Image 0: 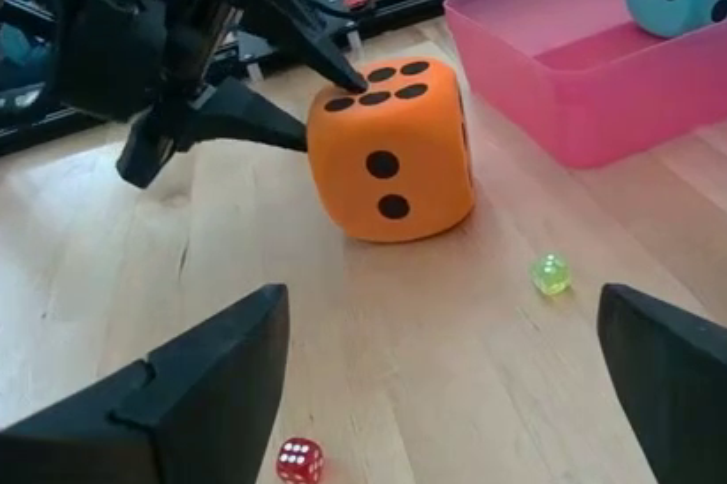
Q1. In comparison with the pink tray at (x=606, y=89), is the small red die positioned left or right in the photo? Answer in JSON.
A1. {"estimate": "left"}

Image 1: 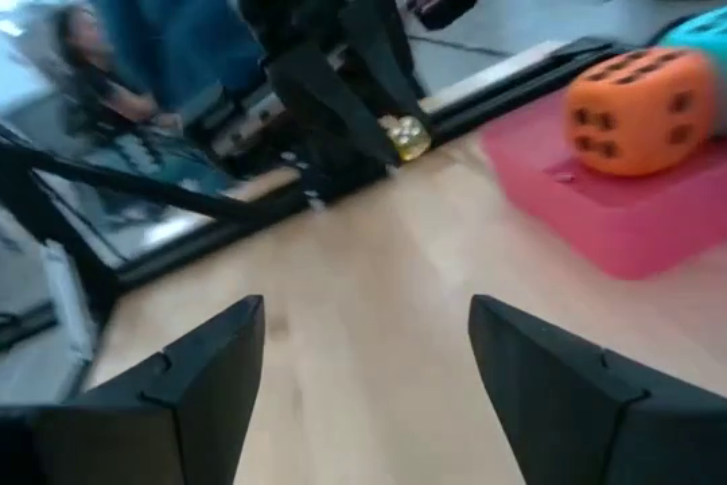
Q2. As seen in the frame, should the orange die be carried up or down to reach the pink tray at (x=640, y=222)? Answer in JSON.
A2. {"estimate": "down"}

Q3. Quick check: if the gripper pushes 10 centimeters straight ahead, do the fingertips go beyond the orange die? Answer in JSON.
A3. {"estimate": false}

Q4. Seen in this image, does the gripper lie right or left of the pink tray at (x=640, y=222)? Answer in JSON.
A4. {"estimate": "left"}

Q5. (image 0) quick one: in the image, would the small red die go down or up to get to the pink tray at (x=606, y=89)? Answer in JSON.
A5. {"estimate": "up"}

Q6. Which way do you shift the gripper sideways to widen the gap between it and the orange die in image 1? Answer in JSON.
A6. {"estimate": "left"}

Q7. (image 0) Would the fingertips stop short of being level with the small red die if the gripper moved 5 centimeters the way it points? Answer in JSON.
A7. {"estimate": true}

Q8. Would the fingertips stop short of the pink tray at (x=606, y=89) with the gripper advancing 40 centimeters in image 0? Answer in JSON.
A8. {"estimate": false}

